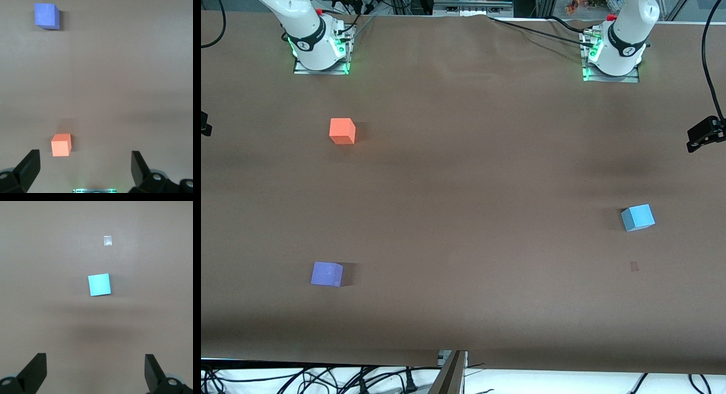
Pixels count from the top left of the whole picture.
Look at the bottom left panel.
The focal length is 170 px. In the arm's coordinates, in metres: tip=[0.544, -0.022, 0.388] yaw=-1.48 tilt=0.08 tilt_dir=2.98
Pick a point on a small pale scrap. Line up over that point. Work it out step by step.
Small pale scrap: at (107, 240)
Where the gripper would land: (106, 293)
Error right in the picture ≈ 0.006 m
Error up in the picture ≈ 0.169 m
Picture right, in the arm's axes = (cos(yaw), sin(yaw)) = (cos(-1.48), sin(-1.48)) = (0.091, -0.996)
Picture up, in the arm's axes = (-sin(yaw), cos(yaw)) = (0.996, 0.091)
Move = error right × picture right + error up × picture up = 0.006 × (0.091, -0.996) + 0.169 × (0.996, 0.091) = (0.169, 0.009) m
New position = tip + move = (0.544, -0.022) + (0.169, 0.009) = (0.713, -0.013) m
Length of the move = √(0.169² + 0.009²) = 0.169 m
Lined up before moving (within 0.02 m)? 0.169 ≥ 0.02, so no
